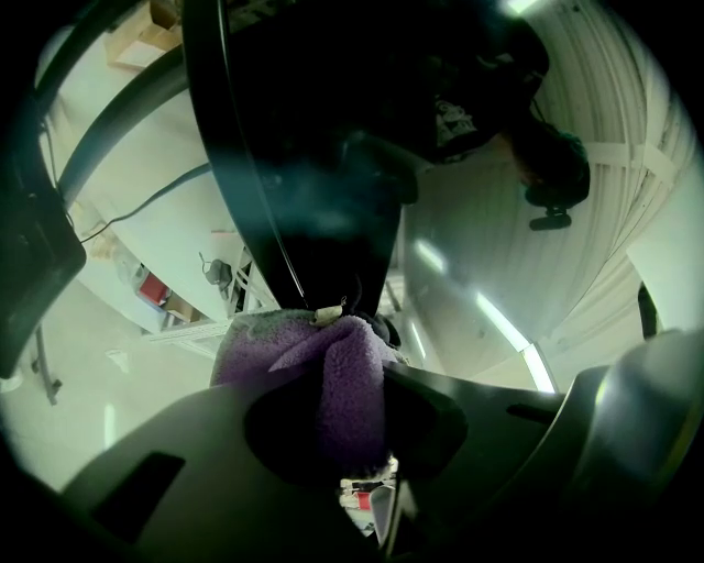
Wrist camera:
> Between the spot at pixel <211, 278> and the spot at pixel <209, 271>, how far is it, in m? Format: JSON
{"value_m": 0.028}
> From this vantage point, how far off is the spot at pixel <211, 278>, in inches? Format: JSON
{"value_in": 19.0}
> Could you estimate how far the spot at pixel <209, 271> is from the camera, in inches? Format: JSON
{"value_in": 18.7}
